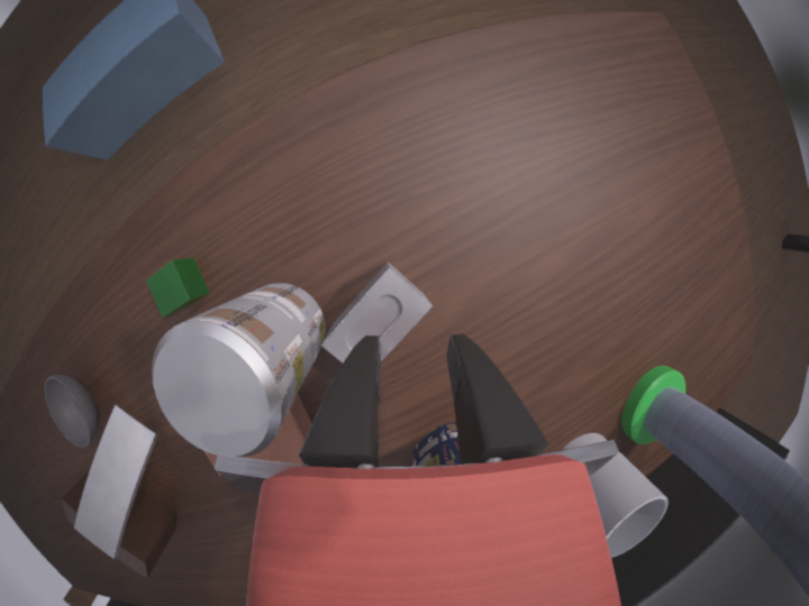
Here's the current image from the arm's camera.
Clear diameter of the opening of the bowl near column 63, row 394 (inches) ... 3
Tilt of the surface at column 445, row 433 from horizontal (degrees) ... 84
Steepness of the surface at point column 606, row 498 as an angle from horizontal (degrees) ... 90
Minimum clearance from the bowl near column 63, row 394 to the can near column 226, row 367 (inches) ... 9
